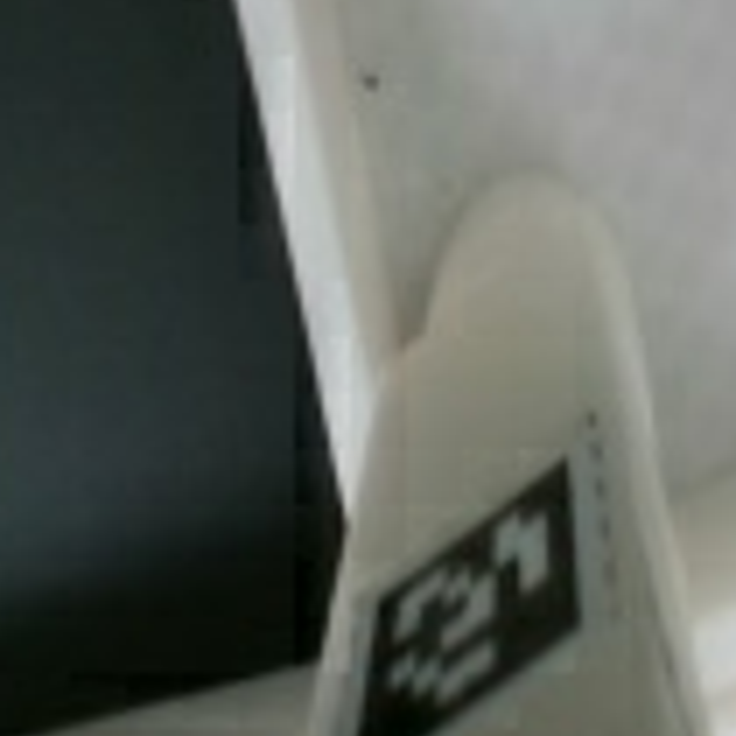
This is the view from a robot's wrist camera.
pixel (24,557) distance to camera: 19.2 centimetres
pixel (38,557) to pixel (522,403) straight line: 10.7 centimetres
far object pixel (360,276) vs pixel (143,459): pixel (143,459)
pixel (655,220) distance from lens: 16.4 centimetres
